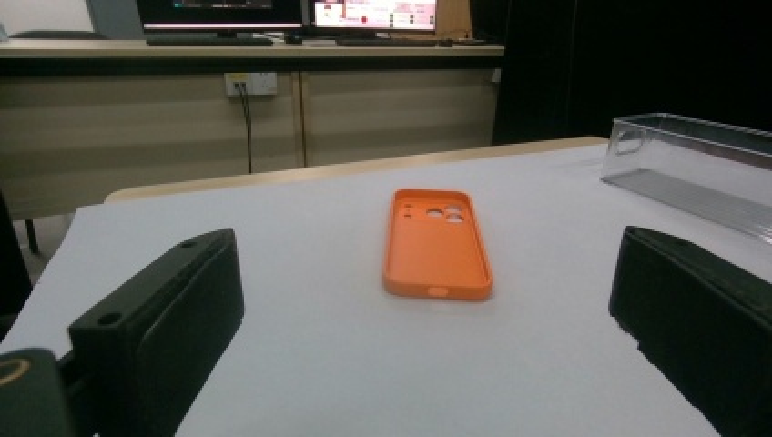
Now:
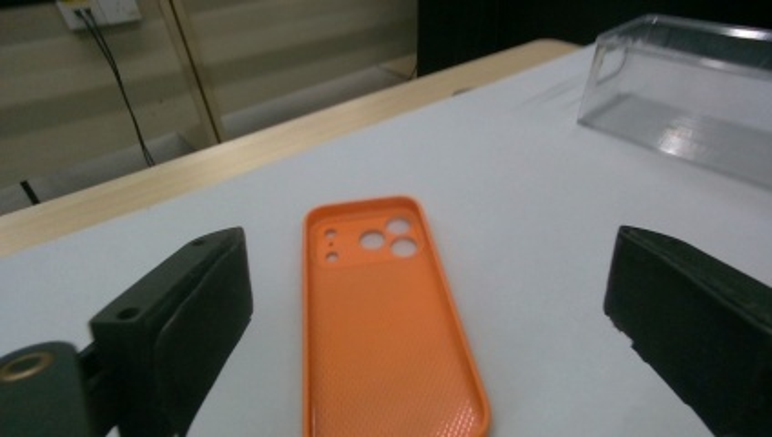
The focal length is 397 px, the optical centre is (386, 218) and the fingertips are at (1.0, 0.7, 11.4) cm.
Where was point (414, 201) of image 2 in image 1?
[467, 196]
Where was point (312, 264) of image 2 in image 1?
[395, 218]
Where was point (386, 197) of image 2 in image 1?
[450, 191]
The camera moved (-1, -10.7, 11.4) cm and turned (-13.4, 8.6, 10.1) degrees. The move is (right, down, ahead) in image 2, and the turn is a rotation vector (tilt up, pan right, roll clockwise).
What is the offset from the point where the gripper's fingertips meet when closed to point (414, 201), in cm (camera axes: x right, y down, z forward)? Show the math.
Same point in image 1: (467, 196)
Lens distortion: small
Without the rotation = (467, 196) rotated by (13.4, -8.6, -10.1) degrees = (395, 92)
Parallax in y = 92 - 201 = -109 px
Pixels from centre = 92 - 218 = -126 px
Depth = (focal length × move down - pixels from centre × move ahead) / parallax = (397 × (-10.7) - (-126) × 11.4) / (-109) = (-4247.9 - (-1436.4)) / (-109) = -2811.5 / (-109) = 25.8 cm
Right of the camera = (x - centre x) × depth / focal length = (414 - 386) × 25.8 / 397 = 1.8 cm
Down from the camera = (y - centre y) × depth / focal length = (201 - 218) × 25.8 / 397 = -1.1 cm
From the fingertips = (right, down, depth) - fingertips = (1.8, -1.1, 25.8) - (1.0, 0.7, 11.4) = (0.8, -1.8, 14.4) cm
Between the fingers? no
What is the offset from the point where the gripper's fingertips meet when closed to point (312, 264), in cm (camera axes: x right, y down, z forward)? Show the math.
Same point in image 1: (395, 218)
Lens distortion: small
Without the rotation = (395, 218) rotated by (13.4, -8.6, -10.1) degrees = (326, 127)
Parallax in y = 127 - 264 = -137 px
Pixels from centre = 127 - 218 = -91 px
Depth = (focal length × move down - pixels from centre × move ahead) / parallax = (397 × (-10.7) - (-91) × 11.4) / (-137) = (-4247.9 - (-1037.4)) / (-137) = -3210.5 / (-137) = 23.4 cm
Right of the camera = (x - centre x) × depth / focal length = (312 - 386) × 23.4 / 397 = -4.4 cm
Down from the camera = (y - centre y) × depth / focal length = (264 - 218) × 23.4 / 397 = 2.7 cm
From the fingertips = (right, down, depth) - fingertips = (-4.4, 2.7, 23.4) - (1.0, 0.7, 11.4) = (-5.4, 2.0, 12.0) cm
Between the fingers? no
